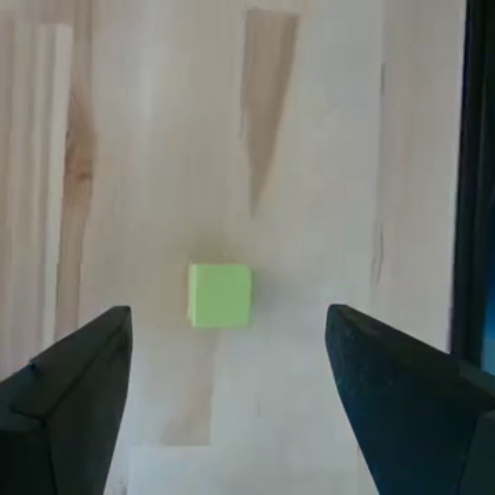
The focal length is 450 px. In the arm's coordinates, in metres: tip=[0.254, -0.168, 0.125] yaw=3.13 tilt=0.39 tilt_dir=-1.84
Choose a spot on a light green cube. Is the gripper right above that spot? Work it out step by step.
Light green cube: at (221, 281)
Spot straight below the gripper: (188, 293)
Offset right in the image ~ 0.018 m
Offset up in the image ~ 0.006 m
Image right, in the arm's axes = (cos(yaw), sin(yaw)) = (cos(3.13), sin(3.13)) = (-1.000, 0.012)
Image up, in the arm's axes = (-sin(yaw), cos(yaw)) = (-0.012, -1.000)
Move = offset right * image right + offset up * image up = 0.018 * (-1.000, 0.012) + 0.006 * (-0.012, -1.000) = (-0.018, -0.006) m
New position = tip + move = (0.254, -0.168) + (-0.018, -0.006) = (0.236, -0.174) m
Length of the move = sqrt((-0.018)**2 + (-0.006)**2) = 0.019 m
Lined up (within 0.02 m)? 0.019 < 0.02, so yes
